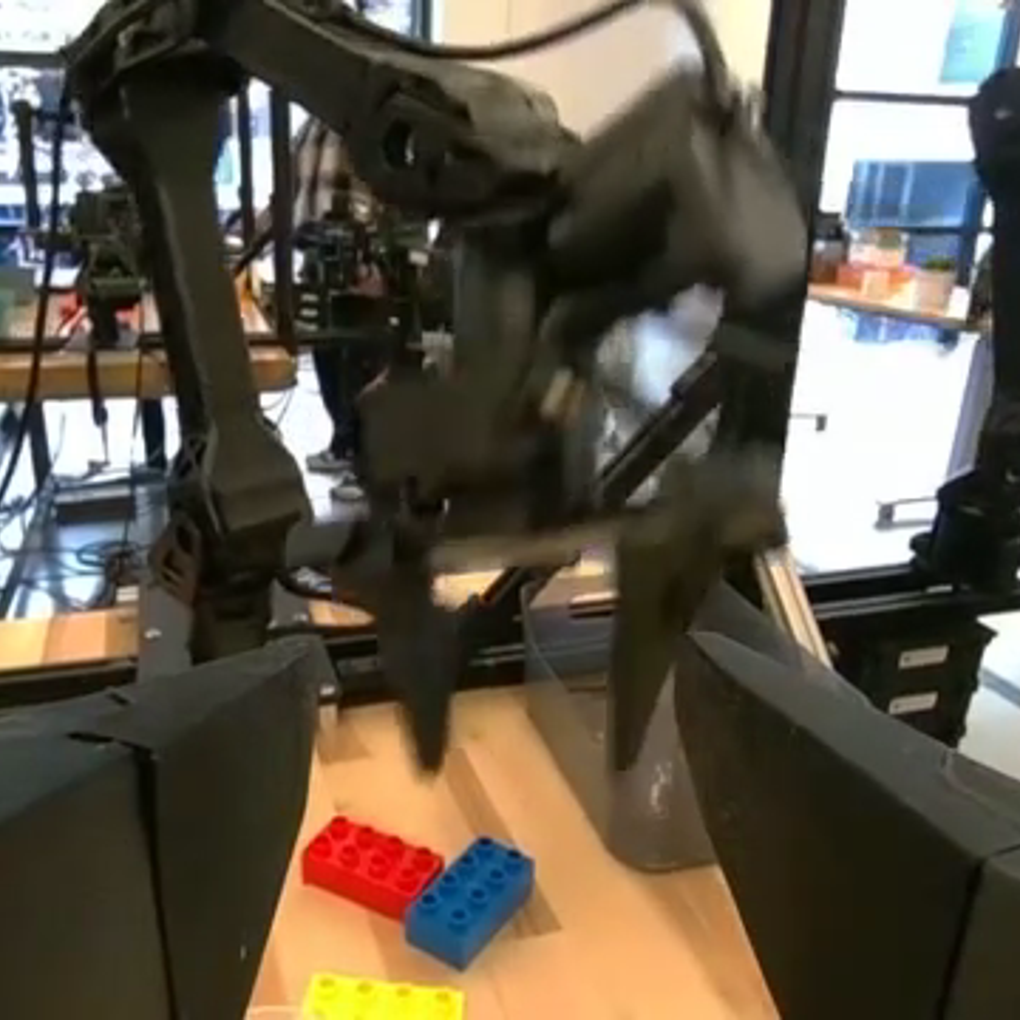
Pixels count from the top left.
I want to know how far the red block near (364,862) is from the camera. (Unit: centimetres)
Roughly 45.0 cm.
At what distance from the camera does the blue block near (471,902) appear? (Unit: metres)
Roughly 0.420 m.
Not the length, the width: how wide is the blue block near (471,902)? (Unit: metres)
Roughly 0.035 m.
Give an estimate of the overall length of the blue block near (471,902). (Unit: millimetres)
Roughly 65 mm.
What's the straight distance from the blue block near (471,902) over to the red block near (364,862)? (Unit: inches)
Roughly 2.3 in.
